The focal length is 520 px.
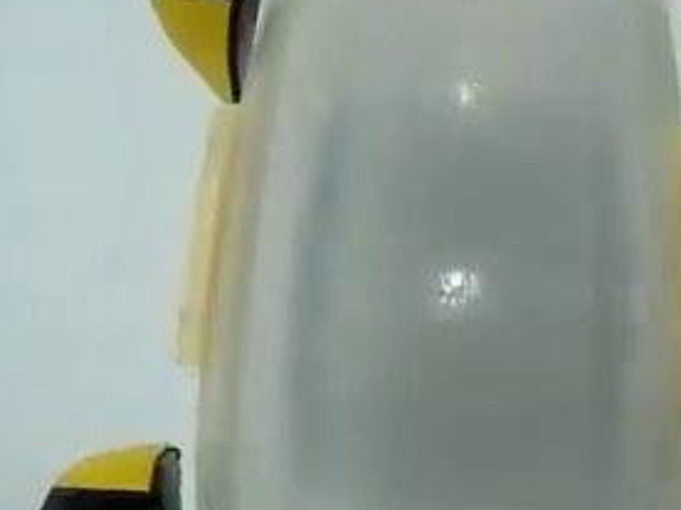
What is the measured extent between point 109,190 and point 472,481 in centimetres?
19.0

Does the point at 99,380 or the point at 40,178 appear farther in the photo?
the point at 40,178

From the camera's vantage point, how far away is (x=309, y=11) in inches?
8.34

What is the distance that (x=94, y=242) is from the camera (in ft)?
0.711

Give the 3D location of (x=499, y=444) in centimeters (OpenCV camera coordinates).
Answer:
(5.2, 6.8, 16.9)

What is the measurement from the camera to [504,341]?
0.555 ft

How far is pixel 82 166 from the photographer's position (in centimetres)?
22.7

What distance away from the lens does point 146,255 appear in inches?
8.19

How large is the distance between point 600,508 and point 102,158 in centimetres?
25.0

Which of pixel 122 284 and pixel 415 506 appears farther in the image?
pixel 122 284

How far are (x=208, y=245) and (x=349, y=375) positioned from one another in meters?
0.074

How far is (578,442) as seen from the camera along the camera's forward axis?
16.4 cm

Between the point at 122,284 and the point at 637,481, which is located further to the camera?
the point at 122,284

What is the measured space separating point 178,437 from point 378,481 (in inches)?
3.15

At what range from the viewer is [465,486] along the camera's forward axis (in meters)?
0.170

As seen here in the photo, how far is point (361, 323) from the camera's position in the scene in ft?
0.591

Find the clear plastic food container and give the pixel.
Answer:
(452,289)

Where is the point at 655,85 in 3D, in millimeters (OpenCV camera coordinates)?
(122, -68, 171)
